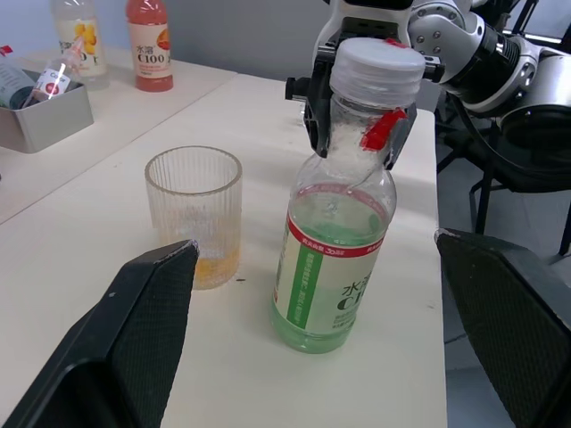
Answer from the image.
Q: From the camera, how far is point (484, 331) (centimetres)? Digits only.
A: 7.7
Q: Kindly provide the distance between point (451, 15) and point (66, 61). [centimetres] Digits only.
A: 44.7
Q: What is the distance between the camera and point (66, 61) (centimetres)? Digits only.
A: 44.5
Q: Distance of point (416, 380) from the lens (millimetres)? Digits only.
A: 236
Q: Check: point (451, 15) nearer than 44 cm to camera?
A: Yep
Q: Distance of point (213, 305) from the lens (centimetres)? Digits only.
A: 27.3
